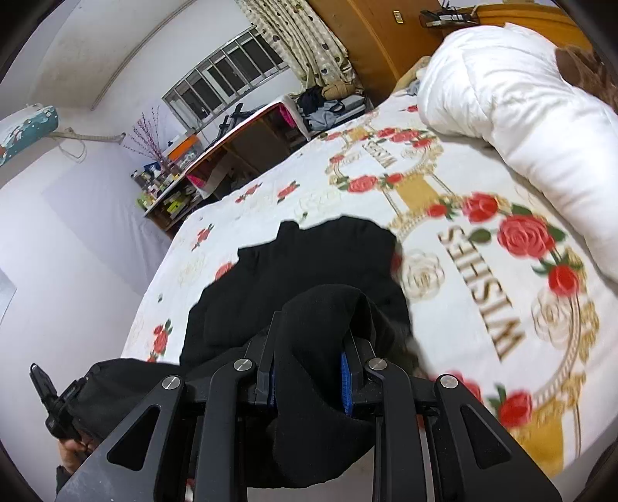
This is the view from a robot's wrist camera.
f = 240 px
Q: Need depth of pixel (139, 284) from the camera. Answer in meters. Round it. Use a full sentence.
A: The distance from the camera to pixel (139, 284) comes out to 1.5 m.
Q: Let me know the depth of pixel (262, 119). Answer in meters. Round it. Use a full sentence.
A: The camera sees pixel (262, 119) at a depth of 1.3 m.
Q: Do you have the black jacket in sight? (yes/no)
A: yes
